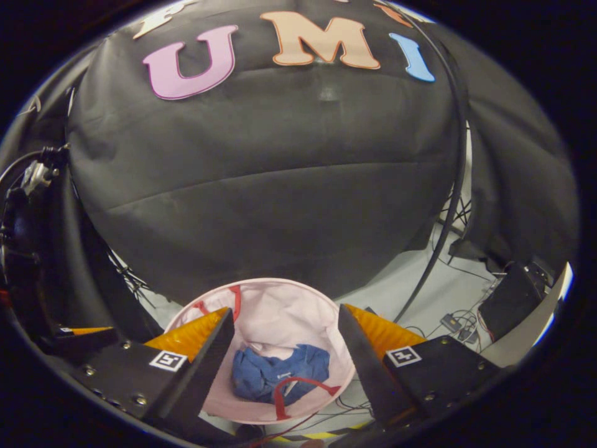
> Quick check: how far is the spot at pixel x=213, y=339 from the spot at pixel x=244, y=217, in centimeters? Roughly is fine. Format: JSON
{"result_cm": 49}
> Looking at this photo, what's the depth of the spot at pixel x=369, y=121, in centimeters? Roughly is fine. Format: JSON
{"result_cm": 49}
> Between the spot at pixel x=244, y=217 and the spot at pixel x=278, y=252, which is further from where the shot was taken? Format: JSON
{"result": "spot at pixel x=278, y=252"}
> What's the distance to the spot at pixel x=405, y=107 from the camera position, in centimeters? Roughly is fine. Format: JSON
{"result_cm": 48}
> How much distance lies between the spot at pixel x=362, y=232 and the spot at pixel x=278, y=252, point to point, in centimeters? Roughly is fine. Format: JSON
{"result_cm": 32}
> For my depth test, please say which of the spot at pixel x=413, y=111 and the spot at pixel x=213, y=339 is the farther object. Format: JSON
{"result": "spot at pixel x=413, y=111"}
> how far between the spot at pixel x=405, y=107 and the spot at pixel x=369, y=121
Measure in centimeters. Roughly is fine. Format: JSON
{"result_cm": 17}
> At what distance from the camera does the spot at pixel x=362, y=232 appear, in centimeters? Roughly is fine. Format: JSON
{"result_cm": 72}
